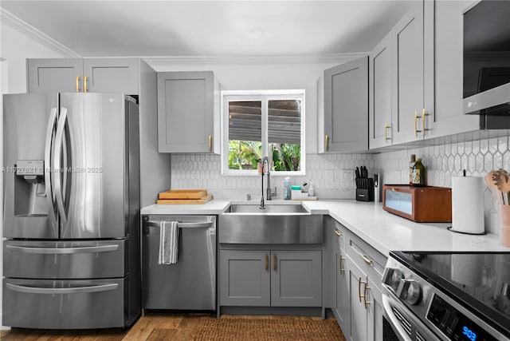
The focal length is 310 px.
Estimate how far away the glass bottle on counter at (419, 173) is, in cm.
228.5
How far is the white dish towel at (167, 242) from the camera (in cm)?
248.4
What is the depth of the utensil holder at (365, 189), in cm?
304.9
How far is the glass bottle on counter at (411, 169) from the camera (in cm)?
233.8
